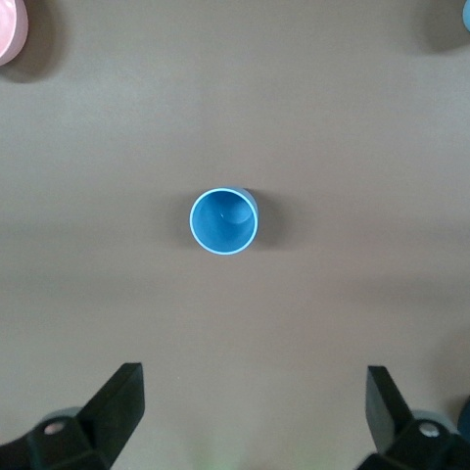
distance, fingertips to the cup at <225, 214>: 39.3 centimeters
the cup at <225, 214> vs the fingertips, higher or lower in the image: higher
